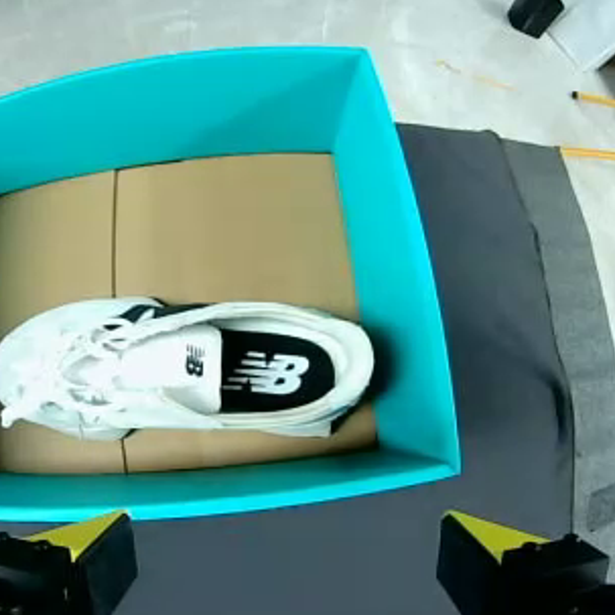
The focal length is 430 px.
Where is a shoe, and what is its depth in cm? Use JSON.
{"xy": [92, 370], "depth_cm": 25.5}
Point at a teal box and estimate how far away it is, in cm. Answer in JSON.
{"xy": [283, 98], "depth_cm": 29.4}
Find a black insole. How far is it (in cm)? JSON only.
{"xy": [272, 372], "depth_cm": 30.2}
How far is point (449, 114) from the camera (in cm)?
128.8
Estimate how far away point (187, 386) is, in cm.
25.2
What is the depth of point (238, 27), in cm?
125.1
